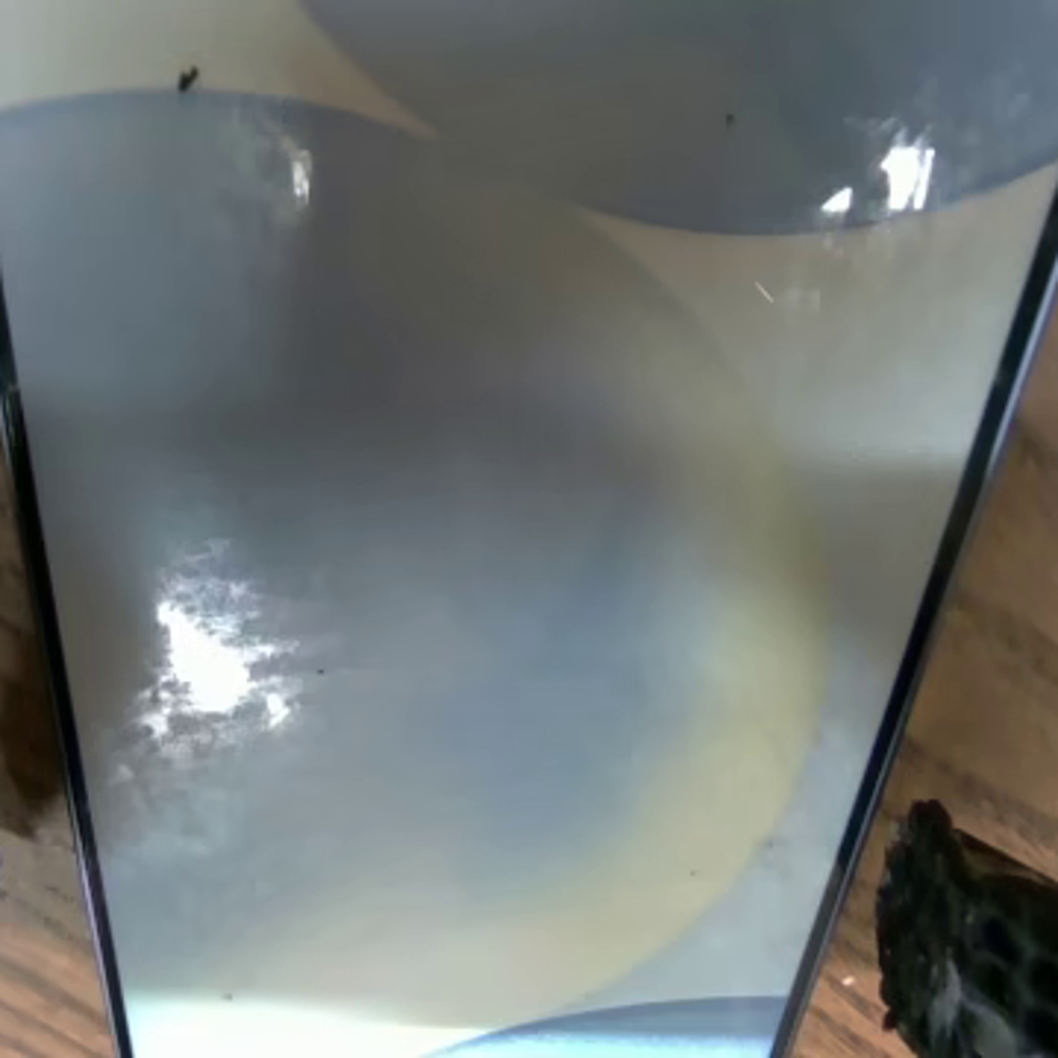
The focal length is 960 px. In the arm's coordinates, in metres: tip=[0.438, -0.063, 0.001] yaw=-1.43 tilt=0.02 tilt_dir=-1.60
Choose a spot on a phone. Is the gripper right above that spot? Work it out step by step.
Phone: at (512, 304)
Going straight down, the gripper lands at: (437, 868)
Error right in the image ≈ 0.005 m
Error up in the image ≈ 0.057 m
Image right, in the arm's axes = (cos(yaw), sin(yaw)) = (cos(-1.43), sin(-1.43)) = (0.140, -0.990)
Image up, in the arm's axes = (-sin(yaw), cos(yaw)) = (0.990, 0.140)
Move = error right · image right + error up · image up = 0.005 · (0.140, -0.990) + 0.057 · (0.990, 0.140) = (0.057, 0.003) m
New position = tip + move = (0.438, -0.063) + (0.057, 0.003) = (0.495, -0.060) m
Distance to move = √(0.057² + 0.003²) = 0.057 m
Lined up (within 0.02 m)? 0.057 ≥ 0.02, so no
